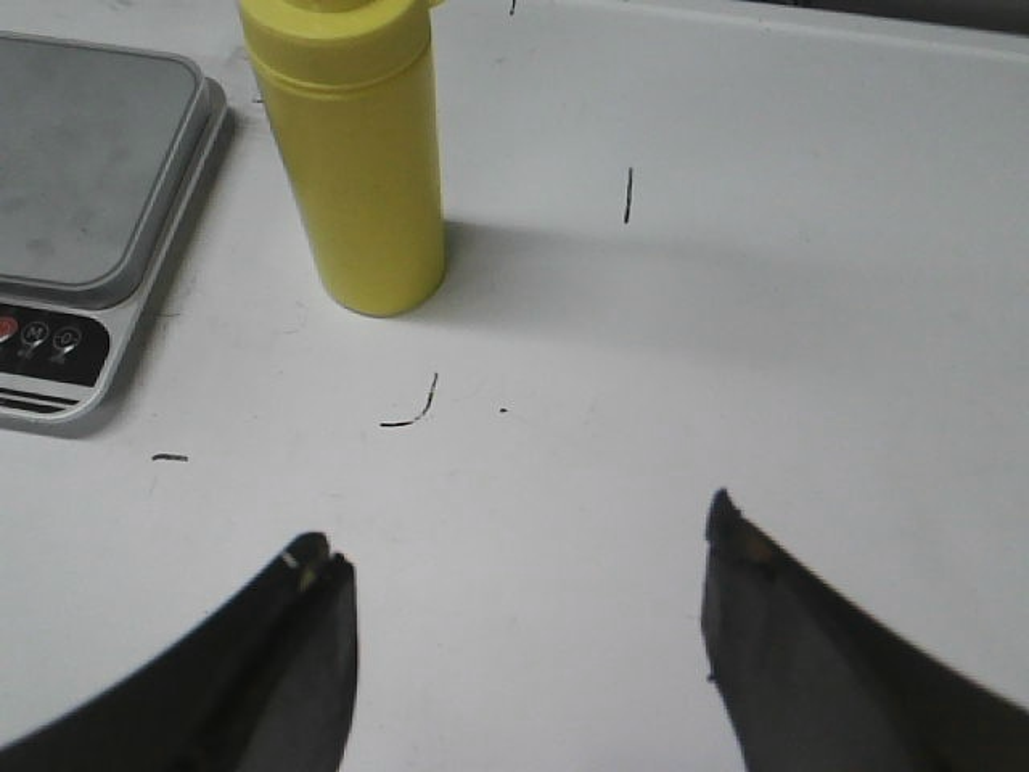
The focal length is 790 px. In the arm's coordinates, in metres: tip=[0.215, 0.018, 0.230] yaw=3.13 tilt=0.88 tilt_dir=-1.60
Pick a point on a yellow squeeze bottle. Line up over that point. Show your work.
Yellow squeeze bottle: pixel (341, 65)
Spot straight below the gripper: (518, 734)
Gap right in the picture ≈ -0.055 m
Gap up in the picture ≈ 0.179 m
Picture right, in the arm's axes = (cos(yaw), sin(yaw)) = (cos(3.13), sin(3.13)) = (-1.000, 0.012)
Picture up, in the arm's axes = (-sin(yaw), cos(yaw)) = (-0.012, -1.000)
Move = gap right * picture right + gap up * picture up = -0.055 * (-1.000, 0.012) + 0.179 * (-0.012, -1.000) = (0.053, -0.180) m
New position = tip + move = (0.215, 0.018) + (0.053, -0.180) = (0.268, -0.162) m
Length of the move = sqrt(0.053^2 + (-0.180)^2) = 0.188 m
Lined up already (within 0.02 m)? 0.188 >= 0.02, so no
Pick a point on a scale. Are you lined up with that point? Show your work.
Scale: pixel (108, 129)
Spot straight below the gripper: (518, 734)
Gap right in the picture ≈ -0.195 m
Gap up in the picture ≈ 0.265 m
Picture right, in the arm's axes = (cos(yaw), sin(yaw)) = (cos(3.13), sin(3.13)) = (-1.000, 0.012)
Picture up, in the arm's axes = (-sin(yaw), cos(yaw)) = (-0.012, -1.000)
Move = gap right * picture right + gap up * picture up = -0.195 * (-1.000, 0.012) + 0.265 * (-0.012, -1.000) = (0.192, -0.267) m
New position = tip + move = (0.215, 0.018) + (0.192, -0.267) = (0.407, -0.249) m
Length of the move = sqrt(0.192^2 + (-0.267)^2) = 0.329 m
Lined up (within 0.02 m)? 0.329 >= 0.02, so no
